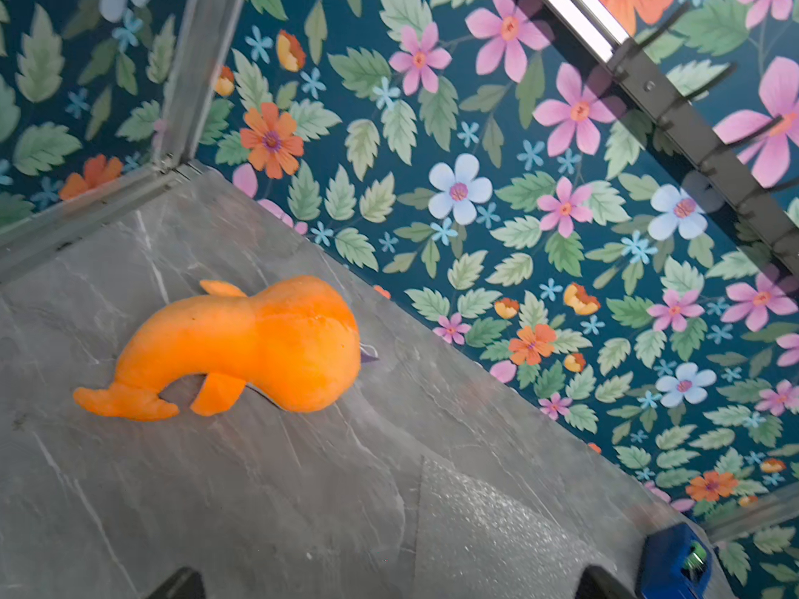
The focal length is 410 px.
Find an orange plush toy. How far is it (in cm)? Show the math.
Pixel: (279, 340)
Opposite edges: (212, 281), (219, 412)
Size in the image = √((219 − 212)² + (412 − 281)²) = 131 px
True size ≈ 11.7 cm
Depth = focal length × true size / size in the image = 410 × 11.7 / 131 = 36.6 cm
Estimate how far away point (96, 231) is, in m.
0.398
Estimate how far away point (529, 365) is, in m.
0.712
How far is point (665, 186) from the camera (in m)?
0.531
